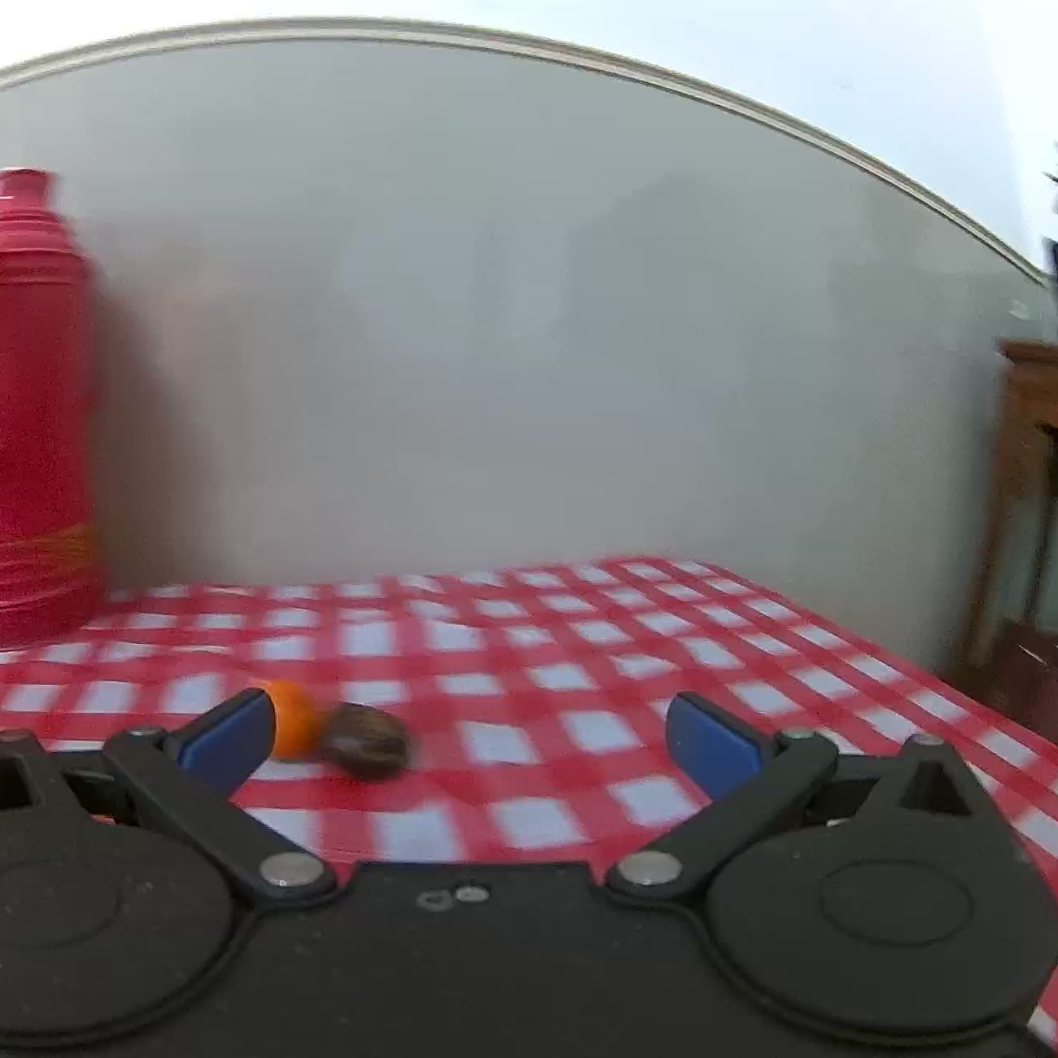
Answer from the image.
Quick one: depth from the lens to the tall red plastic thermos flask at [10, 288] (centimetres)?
29.1 cm
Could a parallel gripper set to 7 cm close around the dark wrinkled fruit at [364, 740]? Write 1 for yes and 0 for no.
1
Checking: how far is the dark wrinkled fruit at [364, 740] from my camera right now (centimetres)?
25.7 cm
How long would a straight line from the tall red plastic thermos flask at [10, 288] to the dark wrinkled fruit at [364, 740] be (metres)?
0.372 m
